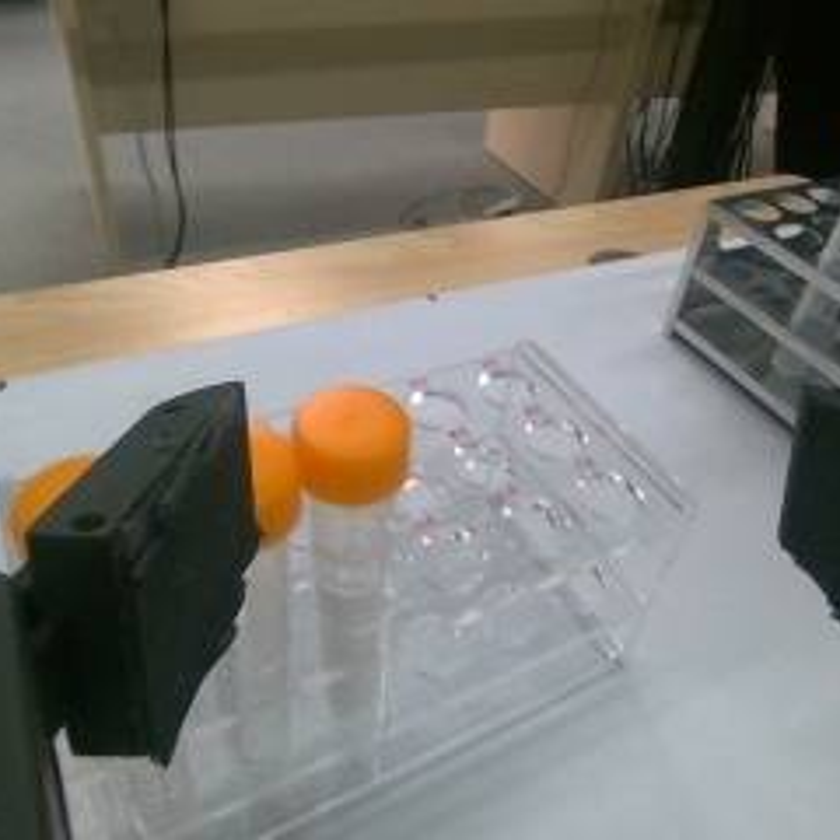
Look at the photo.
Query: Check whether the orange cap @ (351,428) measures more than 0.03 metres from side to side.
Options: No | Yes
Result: No
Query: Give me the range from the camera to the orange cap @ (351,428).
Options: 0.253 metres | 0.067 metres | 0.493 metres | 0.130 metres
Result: 0.130 metres
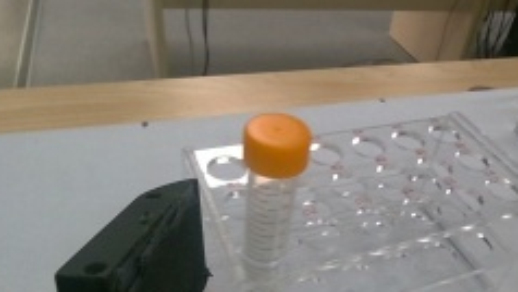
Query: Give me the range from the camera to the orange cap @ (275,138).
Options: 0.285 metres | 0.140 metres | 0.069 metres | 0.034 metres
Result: 0.140 metres
